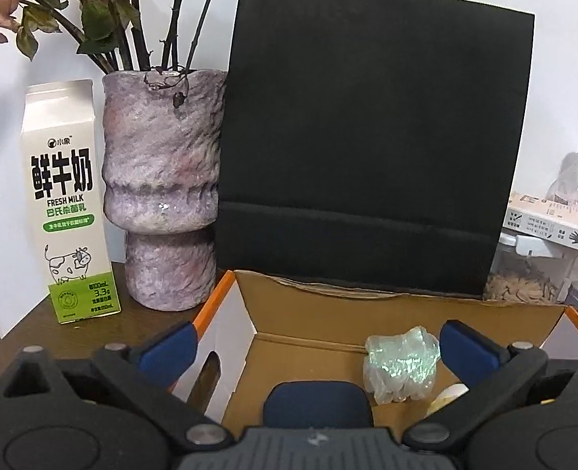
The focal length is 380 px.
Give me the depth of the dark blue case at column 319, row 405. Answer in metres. About 0.237 m.
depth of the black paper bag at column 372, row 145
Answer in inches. About 11.8 in.
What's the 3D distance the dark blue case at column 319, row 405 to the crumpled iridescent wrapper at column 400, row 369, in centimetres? About 6.4 cm.
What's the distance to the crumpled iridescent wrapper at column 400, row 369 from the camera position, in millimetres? About 252 mm.
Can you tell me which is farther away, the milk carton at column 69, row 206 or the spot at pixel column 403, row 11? The milk carton at column 69, row 206.
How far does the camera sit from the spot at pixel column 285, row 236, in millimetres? About 336 mm.
